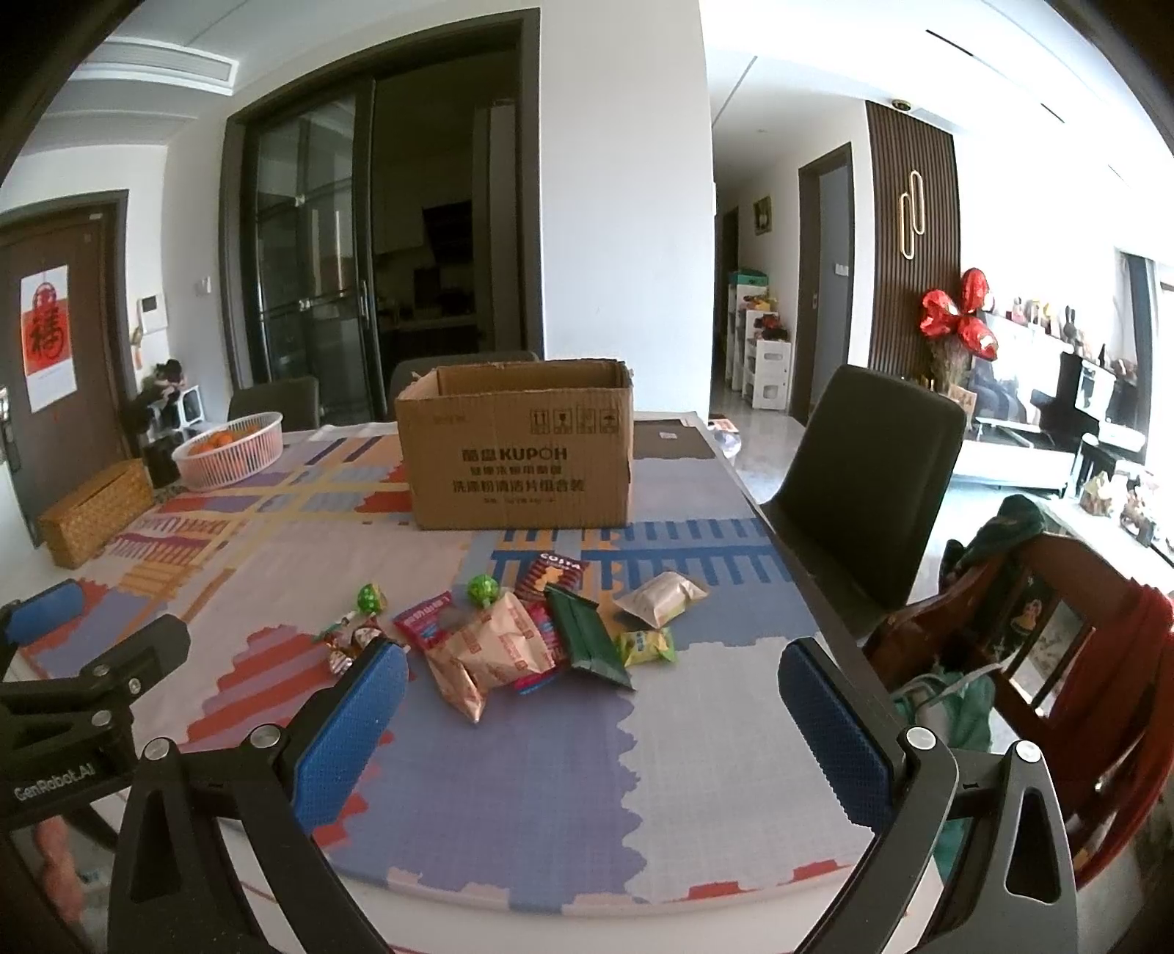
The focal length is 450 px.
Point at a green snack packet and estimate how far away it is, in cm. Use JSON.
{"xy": [646, 643], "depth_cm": 29.8}
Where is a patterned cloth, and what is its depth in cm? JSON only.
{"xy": [585, 793], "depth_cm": 21.1}
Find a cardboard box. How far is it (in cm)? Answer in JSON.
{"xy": [503, 445], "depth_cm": 41.7}
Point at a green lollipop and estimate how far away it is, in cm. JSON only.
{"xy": [483, 588], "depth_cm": 34.6}
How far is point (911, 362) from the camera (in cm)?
207.0
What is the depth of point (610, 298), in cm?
142.3
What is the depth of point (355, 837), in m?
0.17
